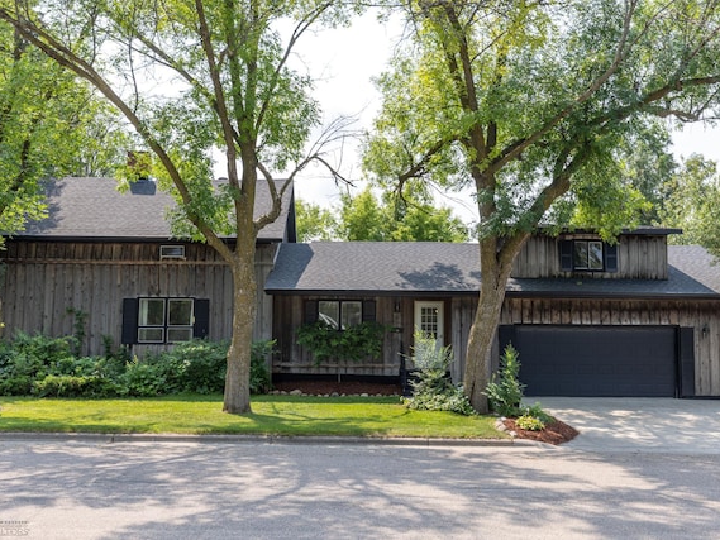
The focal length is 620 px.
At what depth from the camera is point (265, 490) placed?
7042mm

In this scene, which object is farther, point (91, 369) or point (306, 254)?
point (306, 254)

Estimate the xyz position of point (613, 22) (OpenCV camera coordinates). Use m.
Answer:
(5.00, -4.90, 12.26)

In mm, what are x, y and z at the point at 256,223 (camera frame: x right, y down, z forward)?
(-2130, -960, 12732)

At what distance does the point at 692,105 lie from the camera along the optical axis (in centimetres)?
1265

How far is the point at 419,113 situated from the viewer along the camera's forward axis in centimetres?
1472

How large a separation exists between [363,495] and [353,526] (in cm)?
118

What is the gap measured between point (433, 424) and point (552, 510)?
5.02 m

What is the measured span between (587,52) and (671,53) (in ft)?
4.90

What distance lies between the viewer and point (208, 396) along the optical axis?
15004mm

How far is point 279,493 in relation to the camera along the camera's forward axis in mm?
6870

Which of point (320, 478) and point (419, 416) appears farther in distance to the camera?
point (419, 416)

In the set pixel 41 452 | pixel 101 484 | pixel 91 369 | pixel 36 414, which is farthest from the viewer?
pixel 91 369

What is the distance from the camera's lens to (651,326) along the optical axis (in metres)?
16.8

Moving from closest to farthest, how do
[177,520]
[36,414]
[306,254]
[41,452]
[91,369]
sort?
[177,520] < [41,452] < [36,414] < [91,369] < [306,254]

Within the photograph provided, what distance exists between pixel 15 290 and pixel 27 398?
4.53 metres

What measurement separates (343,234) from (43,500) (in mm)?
32415

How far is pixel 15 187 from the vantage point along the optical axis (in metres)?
12.9

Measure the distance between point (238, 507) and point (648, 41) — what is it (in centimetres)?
1149

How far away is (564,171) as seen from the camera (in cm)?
1247

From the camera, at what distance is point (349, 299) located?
57.6 feet

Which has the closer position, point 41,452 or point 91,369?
point 41,452

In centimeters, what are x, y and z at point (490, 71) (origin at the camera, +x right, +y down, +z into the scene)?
(300, -457, 1428)
